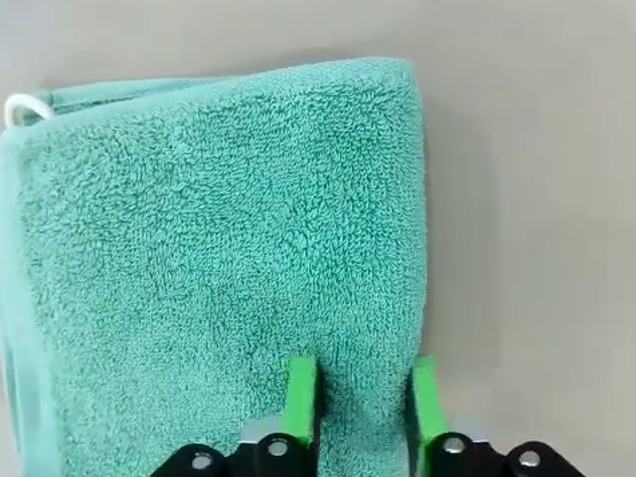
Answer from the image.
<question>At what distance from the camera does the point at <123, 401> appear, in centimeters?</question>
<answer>16 cm</answer>
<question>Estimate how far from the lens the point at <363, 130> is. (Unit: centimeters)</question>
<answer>13 cm</answer>
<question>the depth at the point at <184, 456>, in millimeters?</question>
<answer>93 mm</answer>
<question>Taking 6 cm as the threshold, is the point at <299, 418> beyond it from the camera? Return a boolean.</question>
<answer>true</answer>
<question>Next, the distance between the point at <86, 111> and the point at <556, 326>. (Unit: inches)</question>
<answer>7 in</answer>
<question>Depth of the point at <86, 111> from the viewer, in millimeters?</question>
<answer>151 mm</answer>
